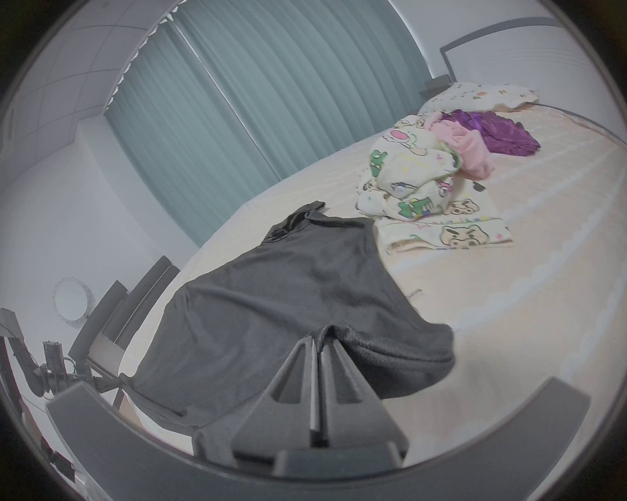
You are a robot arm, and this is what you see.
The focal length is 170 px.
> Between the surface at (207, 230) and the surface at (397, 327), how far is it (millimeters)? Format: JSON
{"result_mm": 2494}
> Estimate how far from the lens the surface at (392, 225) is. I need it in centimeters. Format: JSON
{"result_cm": 19.5}
